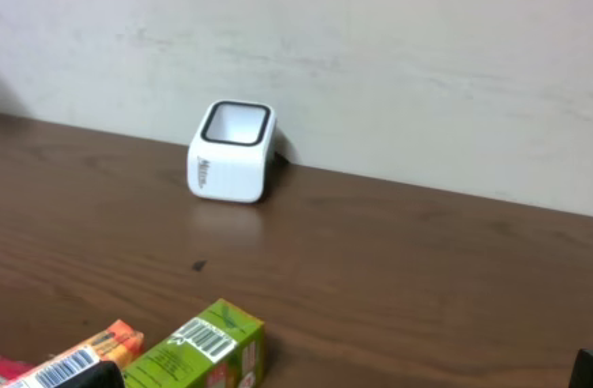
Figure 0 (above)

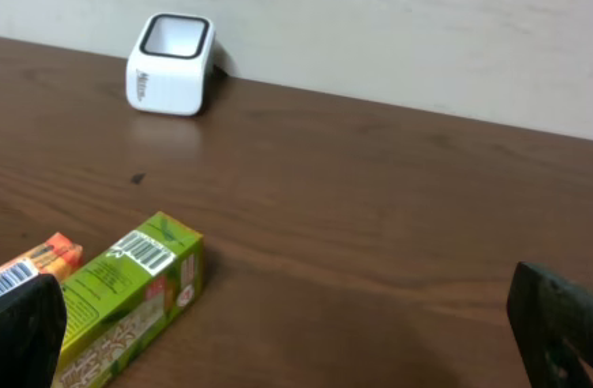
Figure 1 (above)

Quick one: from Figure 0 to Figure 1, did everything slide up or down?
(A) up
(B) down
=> (A) up
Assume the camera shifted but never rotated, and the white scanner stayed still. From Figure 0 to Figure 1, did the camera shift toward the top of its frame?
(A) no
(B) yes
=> (A) no
